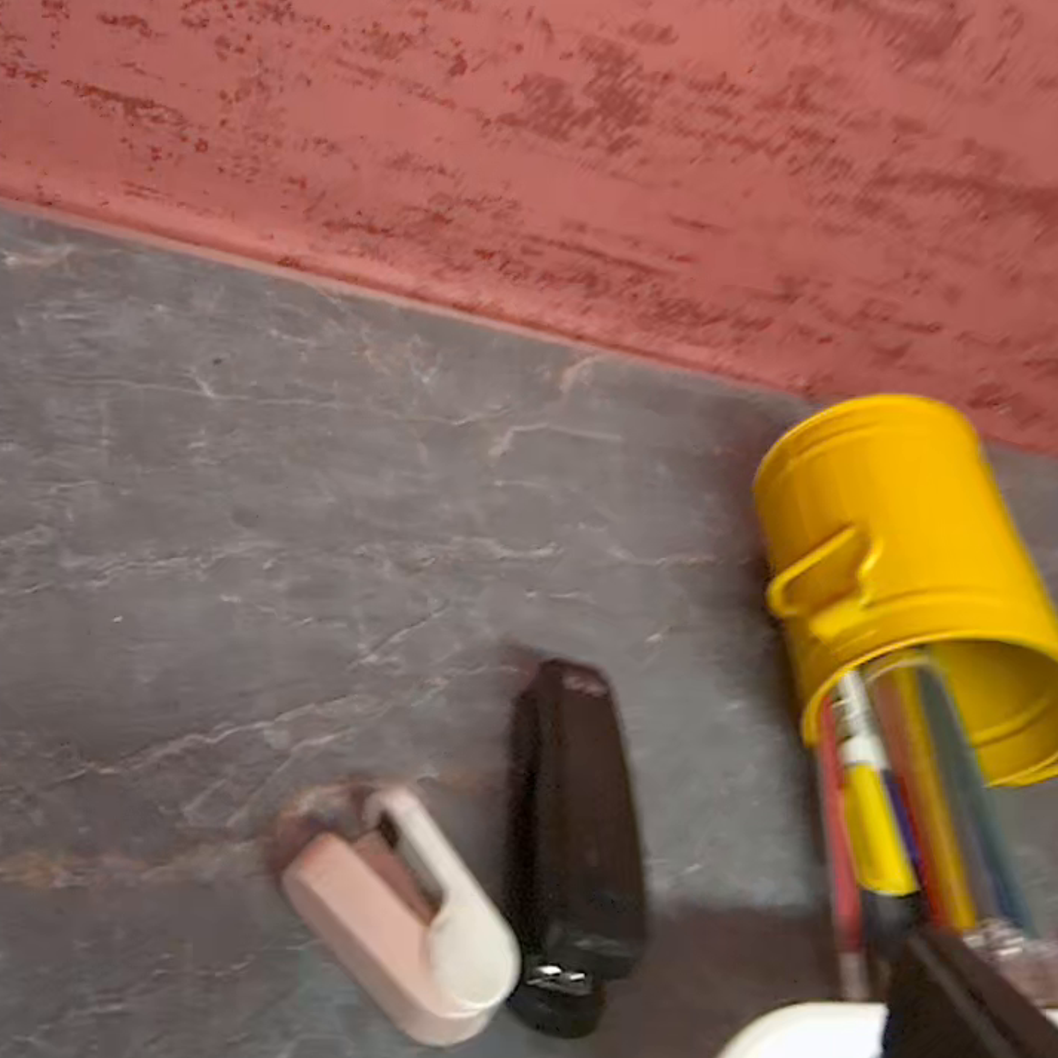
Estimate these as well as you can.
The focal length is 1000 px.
Question: how wide the pink stapler is?
Answer: Around 1.7 in across.

Question: How far into the scene is the pink stapler, counting from the camera?
Answer: It's roughly 11.2 in from the lens.

